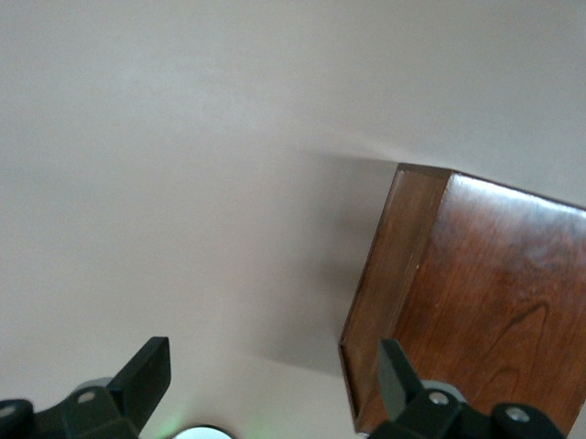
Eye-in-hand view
box pixel:
x=476, y=292
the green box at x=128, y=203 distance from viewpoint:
no green box in view
